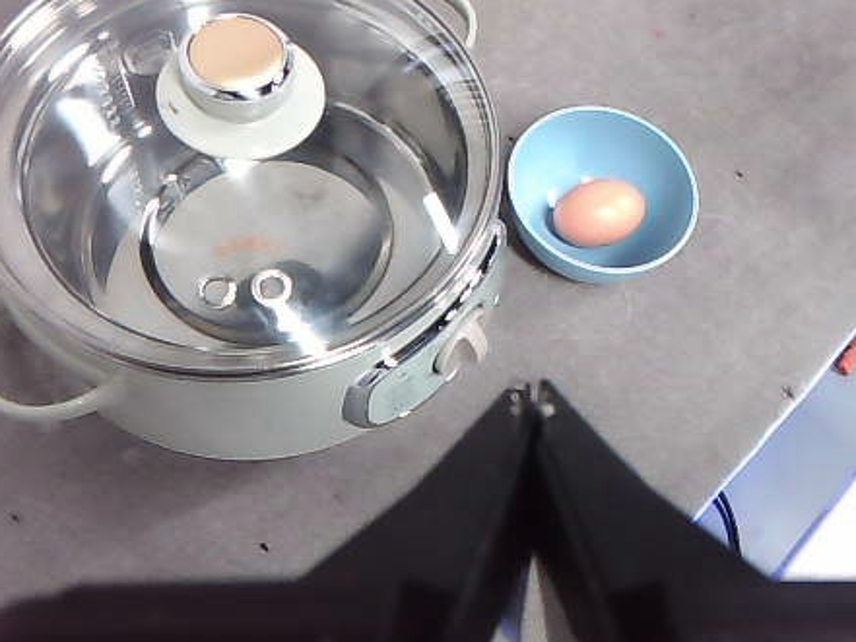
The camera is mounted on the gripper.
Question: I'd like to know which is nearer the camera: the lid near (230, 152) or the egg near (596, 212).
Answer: the lid

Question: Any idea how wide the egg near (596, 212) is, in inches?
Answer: 2.3 inches

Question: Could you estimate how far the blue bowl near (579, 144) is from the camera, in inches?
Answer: 22.7 inches

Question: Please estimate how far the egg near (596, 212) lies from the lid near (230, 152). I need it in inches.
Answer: 9.1 inches

